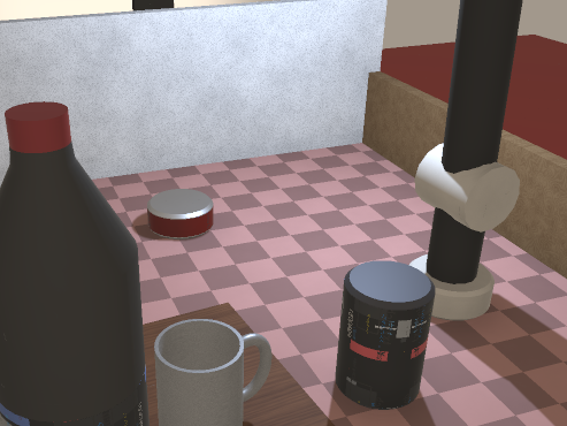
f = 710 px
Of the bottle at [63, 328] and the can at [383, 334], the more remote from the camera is the can.
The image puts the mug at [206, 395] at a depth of 20.1 inches.
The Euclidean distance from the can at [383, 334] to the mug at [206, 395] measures 6.1 inches.
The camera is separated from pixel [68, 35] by 36.9 inches.
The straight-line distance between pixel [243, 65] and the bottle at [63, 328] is 30.6 inches.
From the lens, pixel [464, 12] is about 25.0 inches away.
